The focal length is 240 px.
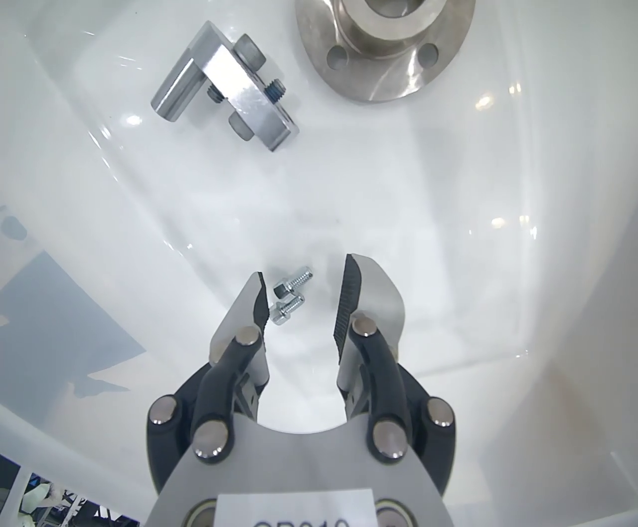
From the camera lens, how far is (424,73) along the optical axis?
0.262ft

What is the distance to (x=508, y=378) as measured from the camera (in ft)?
0.575

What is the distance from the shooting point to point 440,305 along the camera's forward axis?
0.146 m

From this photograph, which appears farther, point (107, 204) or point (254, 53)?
point (107, 204)

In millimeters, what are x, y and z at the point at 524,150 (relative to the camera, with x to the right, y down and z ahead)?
(94, -49, 96)

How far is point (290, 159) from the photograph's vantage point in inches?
4.26

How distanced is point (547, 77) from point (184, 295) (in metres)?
0.213

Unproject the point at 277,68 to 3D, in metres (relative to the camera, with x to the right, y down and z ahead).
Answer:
(-0.012, -0.076, 0.090)

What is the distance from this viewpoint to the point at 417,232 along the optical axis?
122 mm

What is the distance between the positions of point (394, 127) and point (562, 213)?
93 millimetres

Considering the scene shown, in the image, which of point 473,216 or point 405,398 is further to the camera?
point 473,216

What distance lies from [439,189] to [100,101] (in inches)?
6.31

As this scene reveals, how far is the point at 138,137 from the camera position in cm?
10.8

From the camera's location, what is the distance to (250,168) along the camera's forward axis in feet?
0.367

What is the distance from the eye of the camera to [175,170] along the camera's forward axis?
0.377 ft

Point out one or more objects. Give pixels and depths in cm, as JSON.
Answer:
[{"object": "round steel flange", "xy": [379, 74], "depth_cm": 8.1}, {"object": "small metal clamp block", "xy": [234, 95], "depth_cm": 7.5}]

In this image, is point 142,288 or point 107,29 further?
point 142,288
